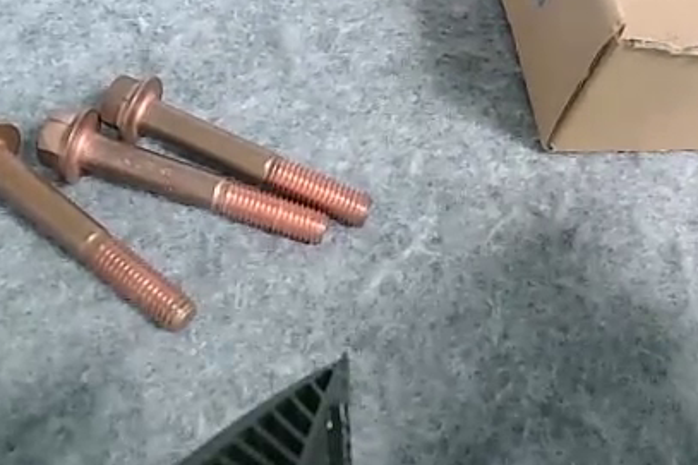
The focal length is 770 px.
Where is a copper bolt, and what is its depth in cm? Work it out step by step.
Position in the image: (72, 146)
Endpoints: (41, 135), (275, 195)
Apparent size = √((275 − 41)² + (195 − 135)²) = 242 px
True size ≈ 6.0 cm
Depth = focal length × true size / apparent size = 770 × 6.0 / 242 = 19.1 cm
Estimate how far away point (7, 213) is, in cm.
19.9
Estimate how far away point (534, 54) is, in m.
0.234
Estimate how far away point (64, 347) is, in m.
0.185
